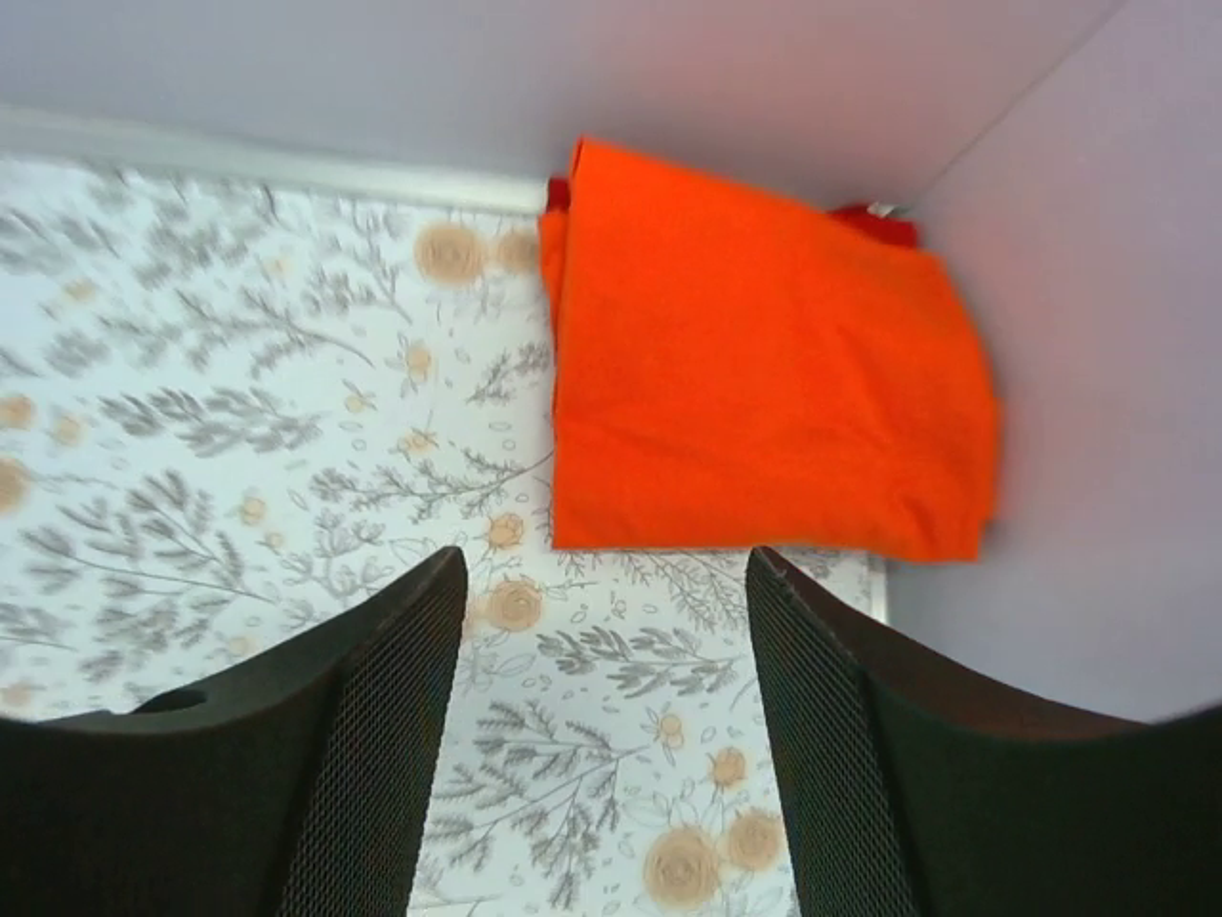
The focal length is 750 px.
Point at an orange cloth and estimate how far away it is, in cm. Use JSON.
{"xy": [774, 371], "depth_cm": 38.8}
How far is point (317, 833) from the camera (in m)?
0.076
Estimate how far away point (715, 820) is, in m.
0.391
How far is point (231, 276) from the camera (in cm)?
40.4
